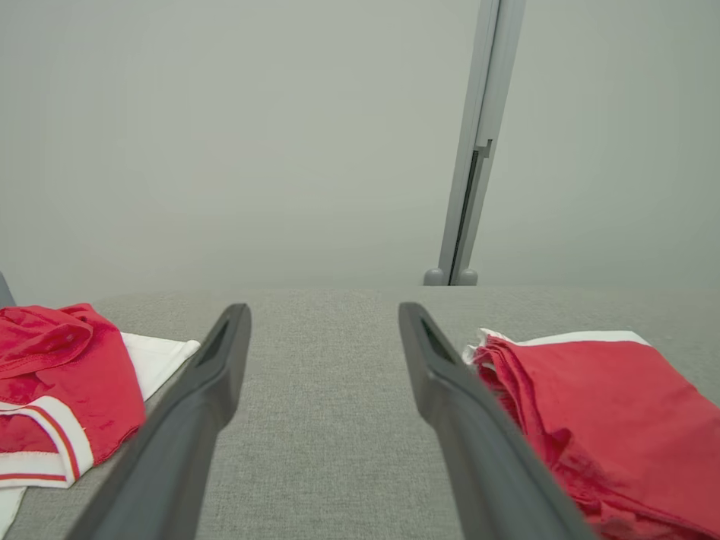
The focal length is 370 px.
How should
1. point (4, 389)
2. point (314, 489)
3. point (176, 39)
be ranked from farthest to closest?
1. point (176, 39)
2. point (4, 389)
3. point (314, 489)

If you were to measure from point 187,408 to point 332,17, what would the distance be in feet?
2.248

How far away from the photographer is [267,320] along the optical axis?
1.261ft

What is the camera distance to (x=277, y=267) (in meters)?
0.788

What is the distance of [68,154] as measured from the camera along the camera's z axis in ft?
2.132

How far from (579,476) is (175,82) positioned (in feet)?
2.426

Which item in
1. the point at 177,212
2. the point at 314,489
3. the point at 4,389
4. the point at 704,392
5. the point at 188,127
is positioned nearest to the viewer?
the point at 314,489

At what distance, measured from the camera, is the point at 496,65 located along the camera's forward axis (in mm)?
655

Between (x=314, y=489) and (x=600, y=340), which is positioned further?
(x=600, y=340)

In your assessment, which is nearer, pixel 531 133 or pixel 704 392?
pixel 704 392

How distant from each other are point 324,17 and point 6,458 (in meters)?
0.674

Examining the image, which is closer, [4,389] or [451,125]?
[4,389]

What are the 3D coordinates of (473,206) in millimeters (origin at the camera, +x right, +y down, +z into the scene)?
(224, -125, 765)

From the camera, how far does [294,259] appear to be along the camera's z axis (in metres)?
0.783

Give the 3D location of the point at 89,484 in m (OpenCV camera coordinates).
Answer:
(-0.169, 0.135, 0.210)

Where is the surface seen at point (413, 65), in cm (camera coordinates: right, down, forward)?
(8.8, -34.2, 64.3)

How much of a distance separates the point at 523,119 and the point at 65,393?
29.91 inches

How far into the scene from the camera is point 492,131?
0.700 meters

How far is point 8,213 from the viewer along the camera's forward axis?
0.685 m

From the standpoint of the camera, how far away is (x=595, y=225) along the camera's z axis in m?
0.793

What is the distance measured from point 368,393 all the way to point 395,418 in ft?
0.101

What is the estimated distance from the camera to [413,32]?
0.622 metres

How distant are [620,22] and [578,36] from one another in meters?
0.071
